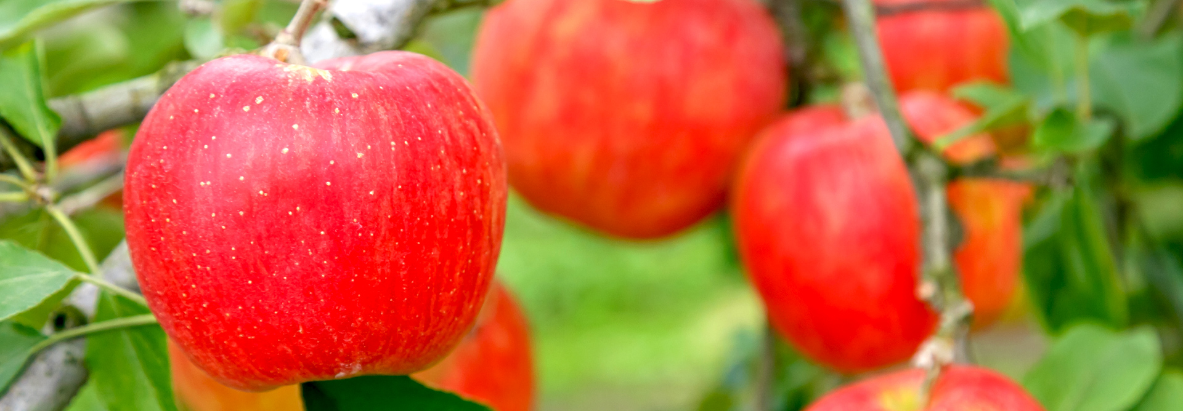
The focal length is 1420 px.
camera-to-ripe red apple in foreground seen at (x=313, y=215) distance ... 31 centimeters
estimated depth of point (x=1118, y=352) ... 45 centimeters
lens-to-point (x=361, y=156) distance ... 31 centimeters
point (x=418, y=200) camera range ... 32 centimeters
